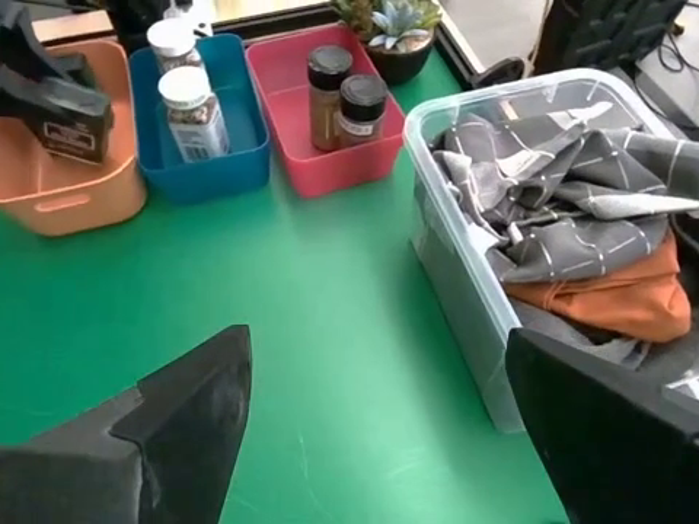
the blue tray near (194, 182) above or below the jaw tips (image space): above
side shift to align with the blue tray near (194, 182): 15.4 cm to the left
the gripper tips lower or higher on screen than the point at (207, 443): higher
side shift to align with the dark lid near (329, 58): 1.9 cm to the left
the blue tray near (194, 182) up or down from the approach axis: down
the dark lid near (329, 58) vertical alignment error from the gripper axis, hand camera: 8.2 cm up
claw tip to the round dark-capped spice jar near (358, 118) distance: 36.7 cm
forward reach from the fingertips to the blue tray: 37.6 cm
